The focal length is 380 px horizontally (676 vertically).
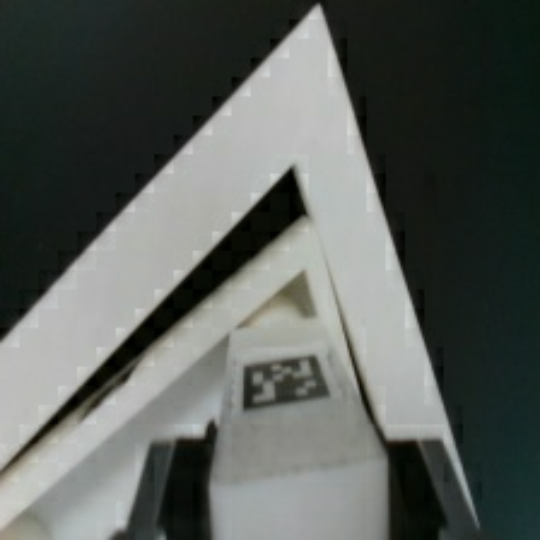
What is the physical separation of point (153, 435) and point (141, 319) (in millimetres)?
44

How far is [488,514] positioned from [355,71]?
0.123 meters

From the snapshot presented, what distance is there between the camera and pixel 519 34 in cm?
14.9

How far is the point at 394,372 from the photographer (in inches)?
5.13

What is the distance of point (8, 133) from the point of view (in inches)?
5.76

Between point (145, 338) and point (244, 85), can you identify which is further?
point (145, 338)

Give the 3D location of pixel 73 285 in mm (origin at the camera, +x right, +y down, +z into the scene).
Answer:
(-66, 4, 125)

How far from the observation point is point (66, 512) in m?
0.161

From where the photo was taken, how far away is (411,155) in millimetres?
152

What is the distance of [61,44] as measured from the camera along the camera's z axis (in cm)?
14.4

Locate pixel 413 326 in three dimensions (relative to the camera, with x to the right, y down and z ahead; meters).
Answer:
(0.047, 0.012, 0.129)

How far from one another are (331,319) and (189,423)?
0.215ft

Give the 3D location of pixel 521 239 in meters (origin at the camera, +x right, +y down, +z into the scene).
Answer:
(0.102, -0.006, 0.157)

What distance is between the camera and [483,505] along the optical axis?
0.167 metres

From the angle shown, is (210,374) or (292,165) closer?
(292,165)

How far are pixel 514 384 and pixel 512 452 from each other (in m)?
0.017

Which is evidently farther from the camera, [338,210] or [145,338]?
[145,338]

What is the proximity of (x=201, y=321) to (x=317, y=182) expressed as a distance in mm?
48

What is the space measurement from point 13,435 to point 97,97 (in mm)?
74

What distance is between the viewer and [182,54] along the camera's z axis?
14.6 cm

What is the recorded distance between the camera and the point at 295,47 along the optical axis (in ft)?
0.395
